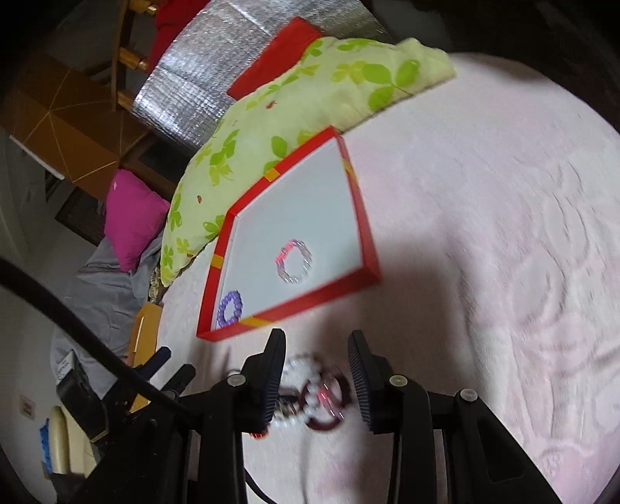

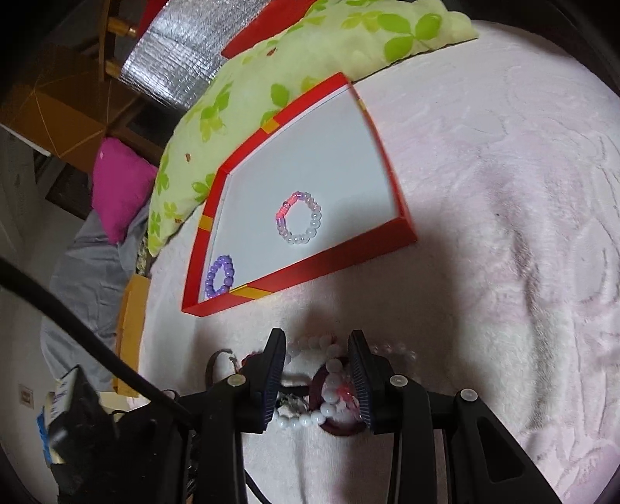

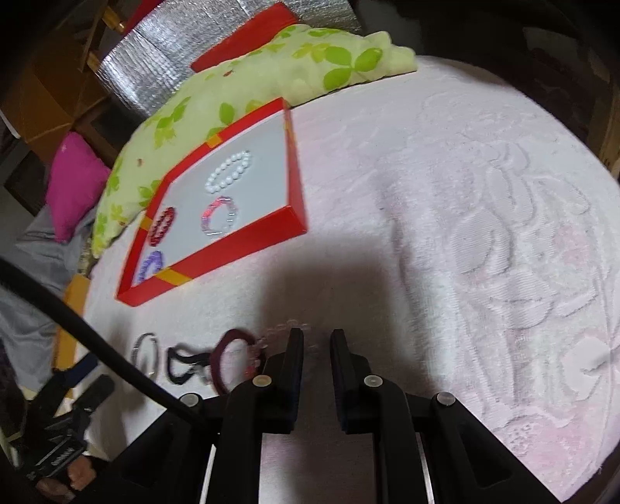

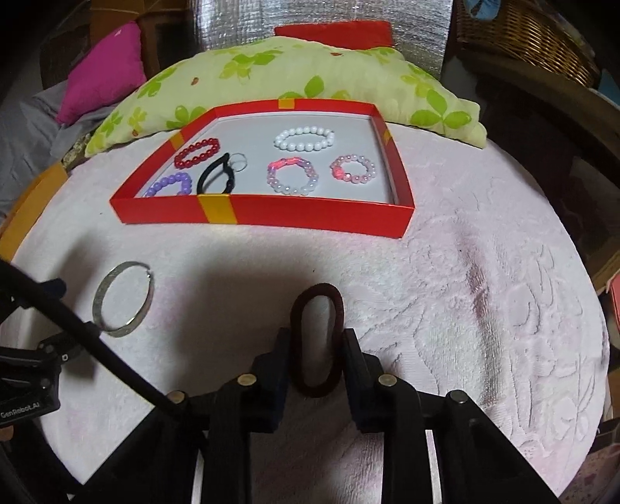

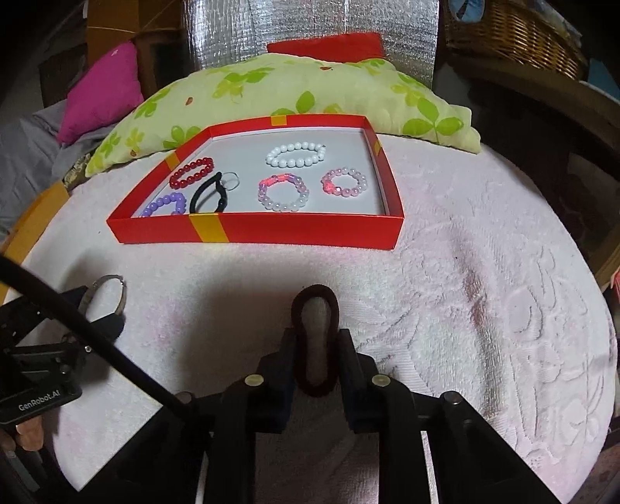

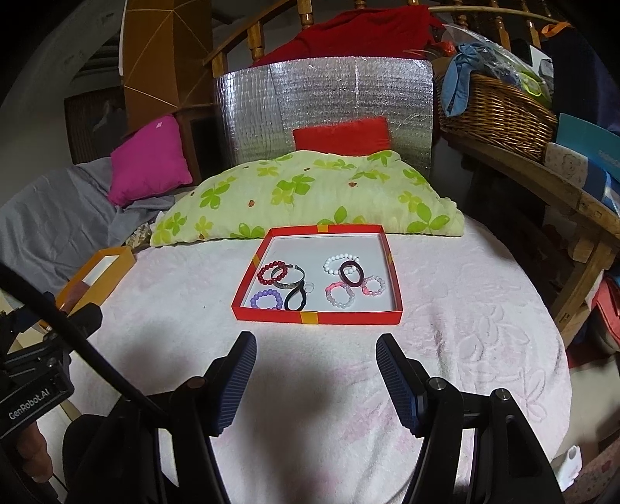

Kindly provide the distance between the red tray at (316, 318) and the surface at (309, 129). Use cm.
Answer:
Going straight from the red tray at (316, 318) to the surface at (309, 129) covers 89.9 centimeters.
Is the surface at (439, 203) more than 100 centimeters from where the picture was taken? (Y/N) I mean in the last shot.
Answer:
N
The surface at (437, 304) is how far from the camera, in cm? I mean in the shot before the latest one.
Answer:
The camera depth at the surface at (437, 304) is 14.2 centimeters.
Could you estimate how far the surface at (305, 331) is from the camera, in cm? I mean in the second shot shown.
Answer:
The distance from the camera to the surface at (305, 331) is 17.1 centimeters.
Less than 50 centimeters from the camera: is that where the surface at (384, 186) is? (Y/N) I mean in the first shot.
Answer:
Y
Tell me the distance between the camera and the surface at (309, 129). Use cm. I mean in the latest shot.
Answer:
Looking through the camera, the surface at (309, 129) is about 91.3 centimeters away.
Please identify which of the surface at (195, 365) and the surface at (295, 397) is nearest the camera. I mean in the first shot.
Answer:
In the depth comparison of the surface at (195, 365) and the surface at (295, 397), the closer one is the surface at (295, 397).
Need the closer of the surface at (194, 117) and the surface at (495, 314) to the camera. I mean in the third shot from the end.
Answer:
Looking at the surface at (194, 117) and the surface at (495, 314), what sits nearer the lens is the surface at (495, 314).
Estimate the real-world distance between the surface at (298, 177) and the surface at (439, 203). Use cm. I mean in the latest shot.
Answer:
The straight-line distance between the surface at (298, 177) and the surface at (439, 203) is 37.3 centimeters.
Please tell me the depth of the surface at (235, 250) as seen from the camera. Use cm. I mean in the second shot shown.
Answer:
The image puts the surface at (235, 250) at a depth of 26.7 centimeters.
